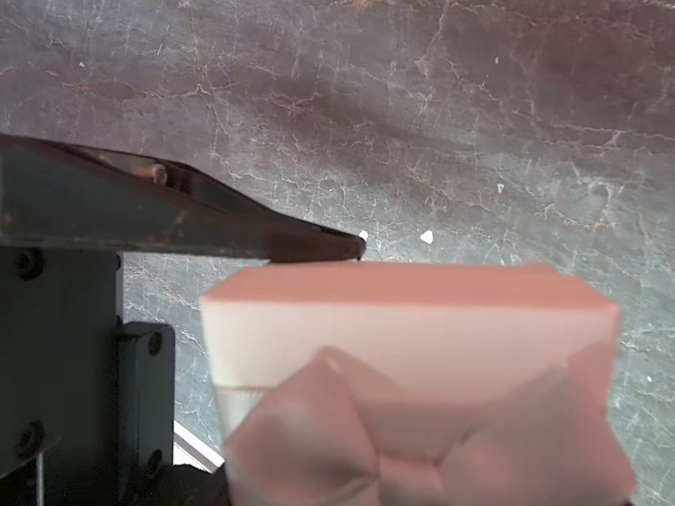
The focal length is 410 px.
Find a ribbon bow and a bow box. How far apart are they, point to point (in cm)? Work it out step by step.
Ribbon bow: at (513, 470), depth ≈ 6.6 cm
Bow box: at (423, 452), depth ≈ 7.1 cm
Gap across the image ≈ 1.4 cm
Depth gap = 7.1 - 6.6 = 0.5 cm
Distance = sqrt(gap across the image^2 + depth gap^2) = sqrt(1.4^2 + 0.5^2) = 1.5 cm
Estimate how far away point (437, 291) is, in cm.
7.8
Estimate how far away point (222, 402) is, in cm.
7.5
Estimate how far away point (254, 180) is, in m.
0.332
